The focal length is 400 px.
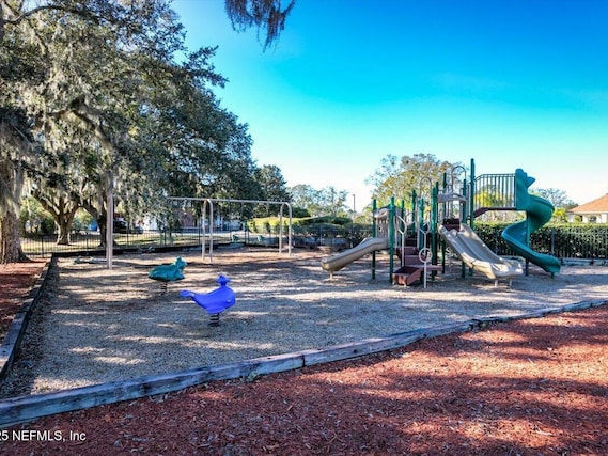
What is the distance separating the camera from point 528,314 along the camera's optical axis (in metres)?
5.52

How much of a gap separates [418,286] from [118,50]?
9.85 meters

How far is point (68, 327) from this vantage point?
5093mm

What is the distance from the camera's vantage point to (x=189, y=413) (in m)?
2.68

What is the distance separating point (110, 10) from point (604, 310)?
12.0m

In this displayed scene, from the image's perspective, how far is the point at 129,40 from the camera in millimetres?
10532

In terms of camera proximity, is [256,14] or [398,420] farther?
[256,14]

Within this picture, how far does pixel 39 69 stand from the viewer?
9503 millimetres

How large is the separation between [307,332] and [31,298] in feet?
14.9

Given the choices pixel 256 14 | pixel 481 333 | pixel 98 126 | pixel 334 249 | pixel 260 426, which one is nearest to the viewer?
pixel 260 426

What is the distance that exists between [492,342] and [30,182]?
11.9 metres

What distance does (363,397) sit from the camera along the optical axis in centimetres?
291

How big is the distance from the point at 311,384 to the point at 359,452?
0.97 metres

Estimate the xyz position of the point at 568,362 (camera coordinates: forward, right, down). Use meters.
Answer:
(3.65, 2.46, 1.25)

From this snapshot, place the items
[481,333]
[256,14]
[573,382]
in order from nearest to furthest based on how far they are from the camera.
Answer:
[573,382] < [481,333] < [256,14]

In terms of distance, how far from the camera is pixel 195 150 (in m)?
20.0

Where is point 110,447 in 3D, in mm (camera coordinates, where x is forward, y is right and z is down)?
(2292, -1106, 1261)

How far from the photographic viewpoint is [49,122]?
1062 centimetres

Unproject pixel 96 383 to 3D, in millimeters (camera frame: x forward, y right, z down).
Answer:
(3199, -1654, 1246)

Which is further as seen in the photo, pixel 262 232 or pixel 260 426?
pixel 262 232

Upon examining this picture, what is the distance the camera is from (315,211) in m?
56.7

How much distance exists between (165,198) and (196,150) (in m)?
6.97

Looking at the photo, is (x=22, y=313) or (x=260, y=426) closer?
(x=260, y=426)
